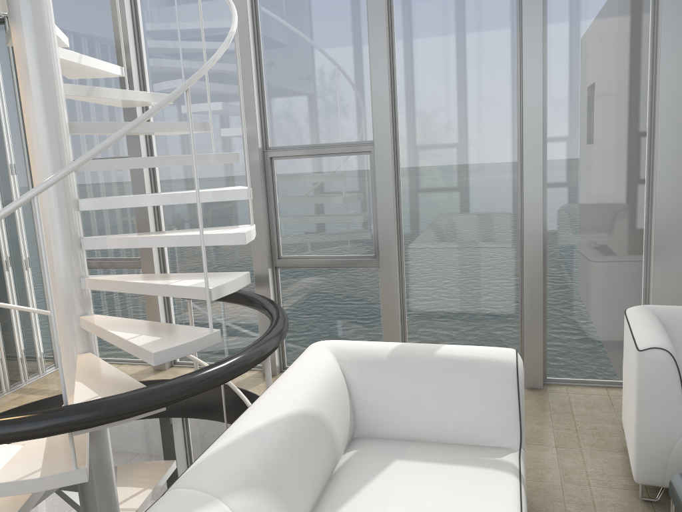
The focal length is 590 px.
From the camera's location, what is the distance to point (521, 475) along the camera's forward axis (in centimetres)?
218

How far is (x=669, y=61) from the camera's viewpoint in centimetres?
327

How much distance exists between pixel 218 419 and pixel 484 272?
2.16 m

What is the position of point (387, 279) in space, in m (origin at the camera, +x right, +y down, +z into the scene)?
(0.31, 0.16, 3.93)

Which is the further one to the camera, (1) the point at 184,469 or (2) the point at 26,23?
(1) the point at 184,469

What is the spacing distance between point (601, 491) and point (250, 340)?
260cm

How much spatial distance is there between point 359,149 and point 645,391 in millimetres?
2240

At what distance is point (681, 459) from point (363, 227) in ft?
7.45

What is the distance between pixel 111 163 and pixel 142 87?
4.38 ft

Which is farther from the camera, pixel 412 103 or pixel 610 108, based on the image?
pixel 412 103

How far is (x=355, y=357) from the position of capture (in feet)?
8.37

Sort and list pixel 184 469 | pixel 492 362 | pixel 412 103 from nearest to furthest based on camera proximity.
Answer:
pixel 492 362 < pixel 412 103 < pixel 184 469

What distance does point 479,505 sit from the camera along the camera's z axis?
195cm

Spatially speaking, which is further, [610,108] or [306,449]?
[610,108]

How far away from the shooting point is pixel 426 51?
371 cm

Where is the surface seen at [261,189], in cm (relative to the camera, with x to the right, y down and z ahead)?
(-55, -45, 406)

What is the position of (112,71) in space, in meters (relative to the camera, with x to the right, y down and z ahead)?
(-1.44, -1.17, 3.74)

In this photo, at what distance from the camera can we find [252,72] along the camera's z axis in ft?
12.9

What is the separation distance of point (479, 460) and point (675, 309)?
55.4 inches

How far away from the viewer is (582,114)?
11.6ft

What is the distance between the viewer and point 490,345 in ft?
12.9

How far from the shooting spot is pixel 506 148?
145 inches

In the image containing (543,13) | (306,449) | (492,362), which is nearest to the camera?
(306,449)
